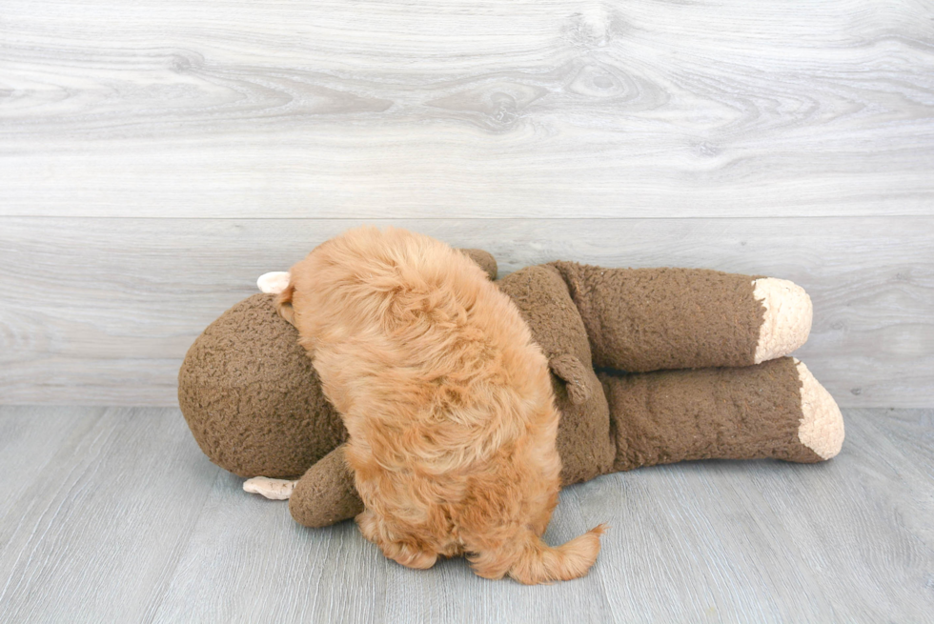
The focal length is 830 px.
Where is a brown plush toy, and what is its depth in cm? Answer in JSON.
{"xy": [578, 331], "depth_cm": 69.6}
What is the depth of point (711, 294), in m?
0.70
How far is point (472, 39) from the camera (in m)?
0.71
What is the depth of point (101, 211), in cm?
75.6
